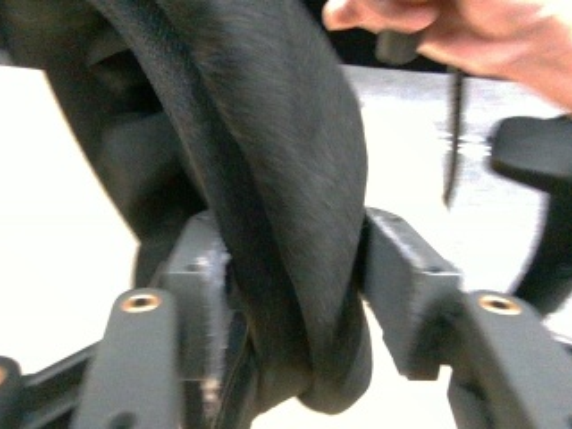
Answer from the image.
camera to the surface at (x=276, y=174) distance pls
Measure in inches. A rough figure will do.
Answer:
3 in
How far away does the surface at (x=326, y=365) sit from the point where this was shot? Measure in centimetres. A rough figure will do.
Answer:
10 cm
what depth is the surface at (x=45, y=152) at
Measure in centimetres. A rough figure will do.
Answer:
40 cm
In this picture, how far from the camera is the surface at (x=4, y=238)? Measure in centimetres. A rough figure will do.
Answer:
33 cm
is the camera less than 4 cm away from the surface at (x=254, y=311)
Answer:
nope
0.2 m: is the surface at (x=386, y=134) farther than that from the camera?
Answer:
yep
